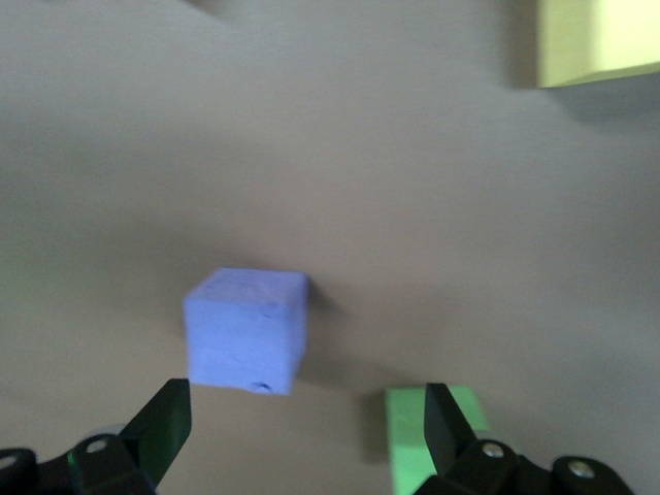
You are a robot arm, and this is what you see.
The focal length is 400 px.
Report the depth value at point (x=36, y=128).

0.269 m

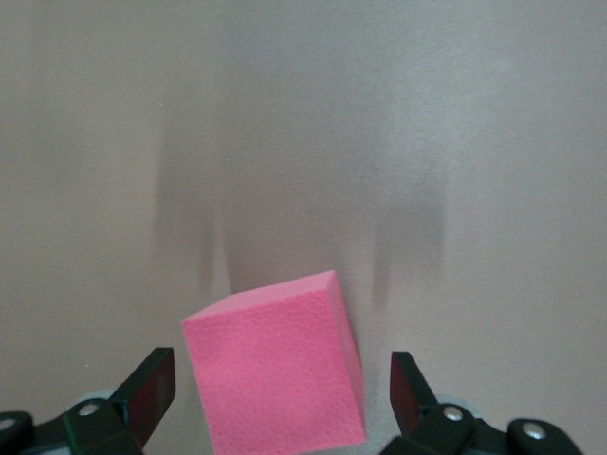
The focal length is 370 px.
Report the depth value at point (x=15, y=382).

0.222 m

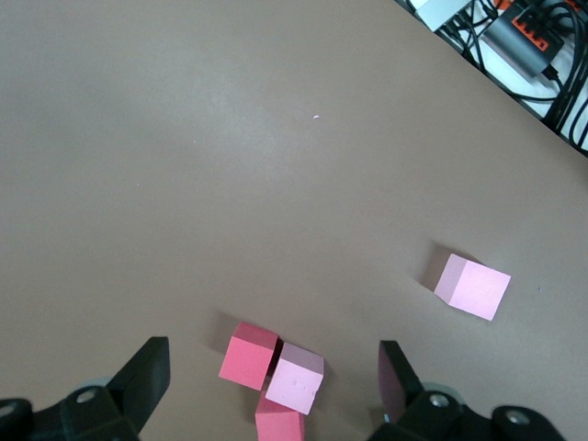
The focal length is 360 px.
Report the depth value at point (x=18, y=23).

0.527 m

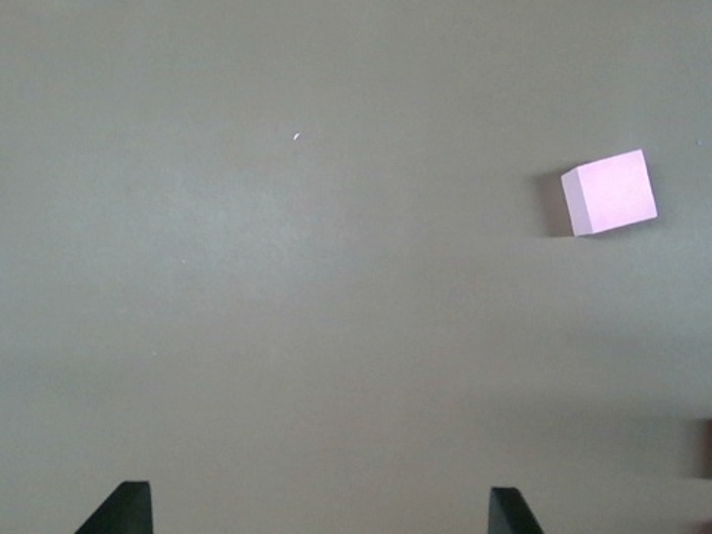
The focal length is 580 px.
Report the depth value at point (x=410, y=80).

0.603 m

